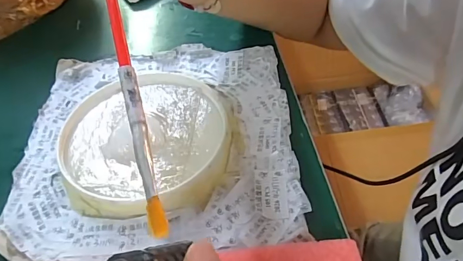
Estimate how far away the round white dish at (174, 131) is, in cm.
27.9
